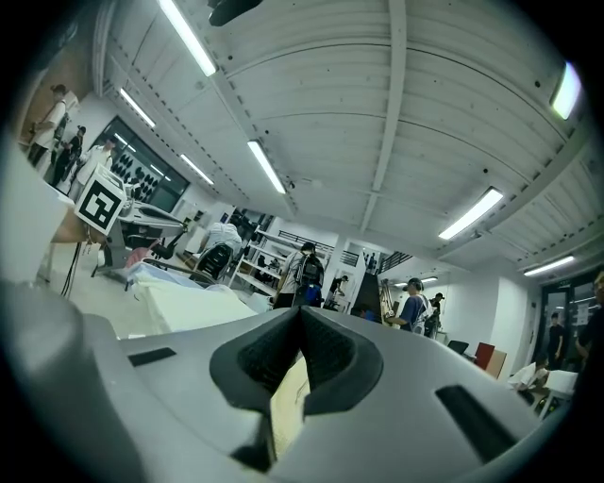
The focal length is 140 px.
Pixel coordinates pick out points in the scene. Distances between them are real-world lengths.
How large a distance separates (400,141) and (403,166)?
0.366 meters

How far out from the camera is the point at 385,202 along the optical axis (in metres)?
2.265

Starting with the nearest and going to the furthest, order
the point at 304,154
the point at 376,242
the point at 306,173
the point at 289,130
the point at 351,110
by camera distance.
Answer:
1. the point at 351,110
2. the point at 289,130
3. the point at 304,154
4. the point at 306,173
5. the point at 376,242

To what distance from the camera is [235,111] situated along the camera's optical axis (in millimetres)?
1462

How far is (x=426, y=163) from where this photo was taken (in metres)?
1.294

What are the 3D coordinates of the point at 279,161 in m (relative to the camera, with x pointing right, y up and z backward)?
(-0.420, 1.393, -2.417)

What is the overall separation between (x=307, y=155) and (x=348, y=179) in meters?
0.782

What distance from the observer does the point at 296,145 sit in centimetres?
195.3

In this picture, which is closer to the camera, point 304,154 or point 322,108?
point 322,108

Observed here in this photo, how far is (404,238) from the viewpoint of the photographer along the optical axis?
2.979m

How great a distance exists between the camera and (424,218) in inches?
83.08

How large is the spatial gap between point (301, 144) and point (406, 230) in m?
2.703

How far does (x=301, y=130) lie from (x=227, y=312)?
214.5 cm

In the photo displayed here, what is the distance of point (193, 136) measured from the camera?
2325mm

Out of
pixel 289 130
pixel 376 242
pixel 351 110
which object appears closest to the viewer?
pixel 351 110

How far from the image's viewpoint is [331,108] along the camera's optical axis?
124.6 cm

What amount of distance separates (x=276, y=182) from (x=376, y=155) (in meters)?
1.665

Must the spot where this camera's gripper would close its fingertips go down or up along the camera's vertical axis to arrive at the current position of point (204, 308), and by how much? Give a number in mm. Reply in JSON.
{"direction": "down", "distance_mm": 231}

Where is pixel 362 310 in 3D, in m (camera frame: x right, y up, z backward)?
(1.166, -1.425, -2.461)

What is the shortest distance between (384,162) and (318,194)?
5.386 ft

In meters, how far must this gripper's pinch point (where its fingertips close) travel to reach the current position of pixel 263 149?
2.240

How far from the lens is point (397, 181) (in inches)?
69.36

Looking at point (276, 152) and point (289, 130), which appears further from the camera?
point (276, 152)

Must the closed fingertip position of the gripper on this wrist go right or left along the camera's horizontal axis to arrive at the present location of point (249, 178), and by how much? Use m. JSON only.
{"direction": "left", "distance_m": 1.334}

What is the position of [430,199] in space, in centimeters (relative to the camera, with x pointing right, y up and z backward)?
(195.2, 58.0, -169.7)

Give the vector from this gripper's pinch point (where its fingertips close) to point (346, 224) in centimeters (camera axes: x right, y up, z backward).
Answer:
(115.2, 40.3, -348.4)

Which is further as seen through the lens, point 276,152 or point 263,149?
point 276,152
